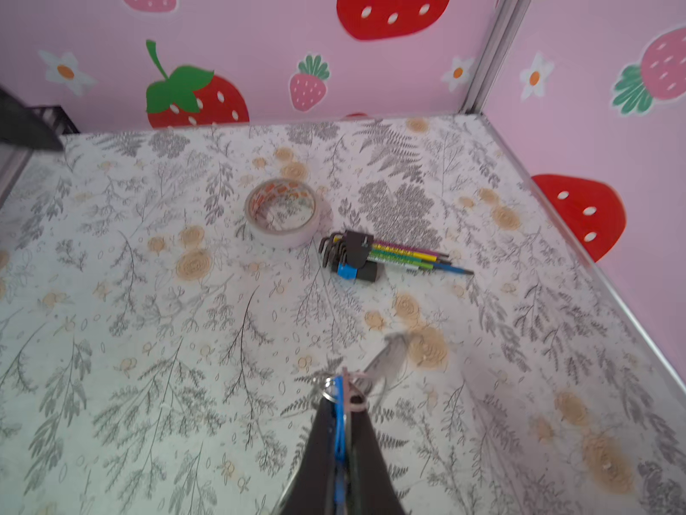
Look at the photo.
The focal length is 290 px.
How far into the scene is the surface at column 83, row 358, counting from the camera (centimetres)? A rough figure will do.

It's 27 centimetres away.

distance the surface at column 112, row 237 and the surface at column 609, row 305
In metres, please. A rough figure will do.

Close to 0.58 metres.

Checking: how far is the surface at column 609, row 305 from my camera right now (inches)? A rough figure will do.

13 inches or so.

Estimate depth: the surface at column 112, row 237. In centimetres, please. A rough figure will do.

Roughly 34 centimetres from the viewpoint.

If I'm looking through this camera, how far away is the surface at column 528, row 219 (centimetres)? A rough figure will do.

Its depth is about 40 centimetres.

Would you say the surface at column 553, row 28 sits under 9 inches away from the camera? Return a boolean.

false

